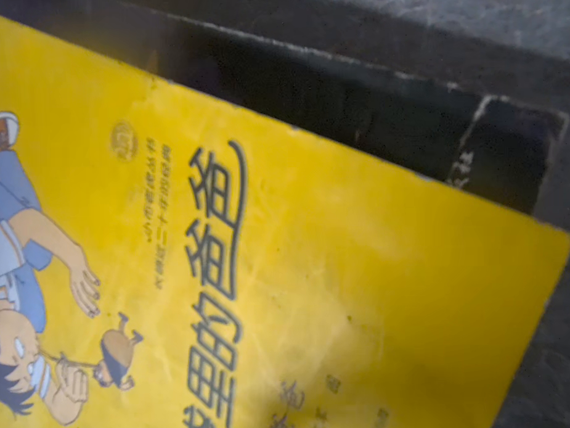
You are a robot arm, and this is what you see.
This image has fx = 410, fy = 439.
Can you see whether the spot at (224, 322) or the spot at (27, 214) is farther from the camera?
The spot at (27, 214).
Can you see whether the spot at (487, 348) or the spot at (128, 343) is farther from the camera?
The spot at (128, 343).
Can you see whether the spot at (225, 227) or the spot at (56, 122) is farther from the camera?
The spot at (56, 122).
Checking: how far is the spot at (97, 307) from my camera right now? Measure in cm.
Approximately 12.6cm.
Can you estimate how far the spot at (97, 307) is from the spot at (128, 343)? Measure in cm.
Approximately 1.4cm.
From the spot at (225, 227), how far is the spot at (27, 214)? Measure in cm.
Approximately 7.5cm.
How much distance lies between the spot at (56, 122) and the spot at (487, 348), point to point? Measure in cm.
Approximately 12.5cm.
